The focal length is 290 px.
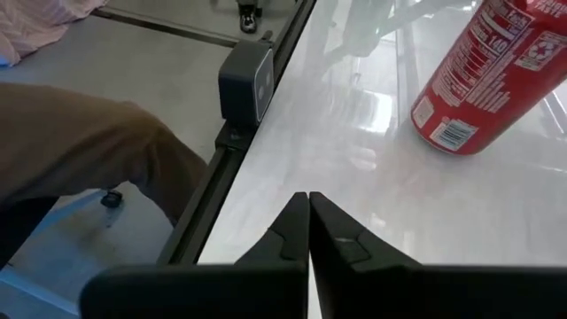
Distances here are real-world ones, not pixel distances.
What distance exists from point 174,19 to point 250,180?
6.350ft

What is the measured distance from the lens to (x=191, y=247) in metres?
0.170

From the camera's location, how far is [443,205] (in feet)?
0.660

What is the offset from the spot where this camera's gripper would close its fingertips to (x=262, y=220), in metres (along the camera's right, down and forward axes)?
(-0.023, 0.020, 0.074)

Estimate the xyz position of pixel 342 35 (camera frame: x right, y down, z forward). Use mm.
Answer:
(69, -144, 332)

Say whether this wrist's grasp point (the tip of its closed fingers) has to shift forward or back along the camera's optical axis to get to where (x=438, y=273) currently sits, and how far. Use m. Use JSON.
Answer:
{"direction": "back", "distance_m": 0.073}

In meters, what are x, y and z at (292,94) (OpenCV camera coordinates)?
(0.009, -0.059, 0.261)

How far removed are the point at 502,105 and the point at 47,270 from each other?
3.716 feet

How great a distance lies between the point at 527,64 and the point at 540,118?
153 mm

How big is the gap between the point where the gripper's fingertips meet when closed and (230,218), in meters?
0.087

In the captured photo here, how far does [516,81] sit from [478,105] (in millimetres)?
23

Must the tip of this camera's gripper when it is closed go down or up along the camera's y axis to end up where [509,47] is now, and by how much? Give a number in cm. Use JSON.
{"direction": "up", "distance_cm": 8.0}

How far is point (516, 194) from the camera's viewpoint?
212 millimetres

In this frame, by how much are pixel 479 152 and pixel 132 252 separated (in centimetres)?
97.0

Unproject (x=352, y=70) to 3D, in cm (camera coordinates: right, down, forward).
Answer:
(7.0, -9.0, 29.0)

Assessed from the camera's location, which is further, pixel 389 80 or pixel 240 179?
pixel 389 80

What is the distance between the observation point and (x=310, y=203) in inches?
3.60

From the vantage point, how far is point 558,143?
24.9cm

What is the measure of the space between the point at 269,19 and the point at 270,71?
1.870m

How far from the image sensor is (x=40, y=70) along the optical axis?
1.402 m

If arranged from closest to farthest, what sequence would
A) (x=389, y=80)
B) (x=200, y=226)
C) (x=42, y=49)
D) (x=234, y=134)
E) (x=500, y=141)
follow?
(x=200, y=226), (x=234, y=134), (x=500, y=141), (x=389, y=80), (x=42, y=49)

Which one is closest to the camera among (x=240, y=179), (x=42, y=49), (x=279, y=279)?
(x=279, y=279)

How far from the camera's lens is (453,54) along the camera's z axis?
7.58 inches

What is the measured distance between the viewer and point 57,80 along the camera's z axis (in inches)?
53.91

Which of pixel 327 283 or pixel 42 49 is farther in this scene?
pixel 42 49

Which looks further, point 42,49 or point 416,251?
point 42,49

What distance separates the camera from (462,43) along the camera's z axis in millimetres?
184
